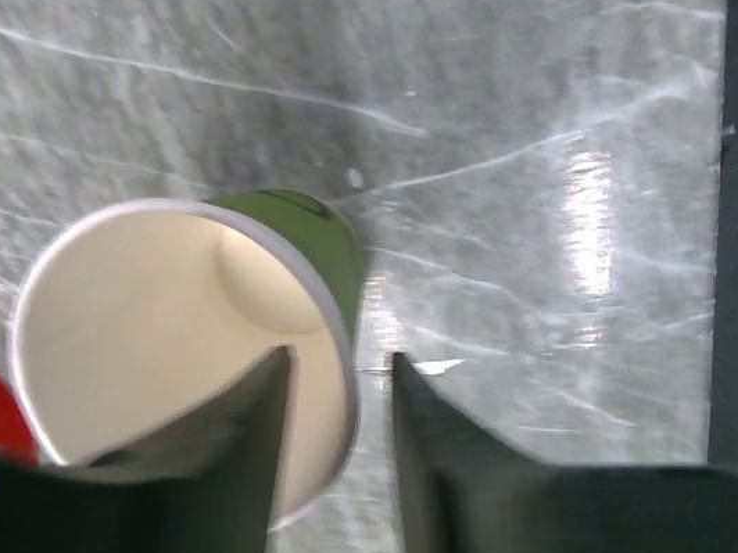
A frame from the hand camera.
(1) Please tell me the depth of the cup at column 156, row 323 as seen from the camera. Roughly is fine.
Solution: The camera sees the cup at column 156, row 323 at a depth of 18 cm.
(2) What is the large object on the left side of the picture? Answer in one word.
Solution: Cup
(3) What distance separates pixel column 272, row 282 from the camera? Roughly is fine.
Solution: In camera coordinates, pixel column 272, row 282 has a depth of 23 cm.
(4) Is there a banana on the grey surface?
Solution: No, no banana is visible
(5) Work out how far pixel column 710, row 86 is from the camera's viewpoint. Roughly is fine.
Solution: The distance between the lens and pixel column 710, row 86 is 19 cm.
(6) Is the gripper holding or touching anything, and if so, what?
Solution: Its fingers straddle the cup's rim; contact is unclear
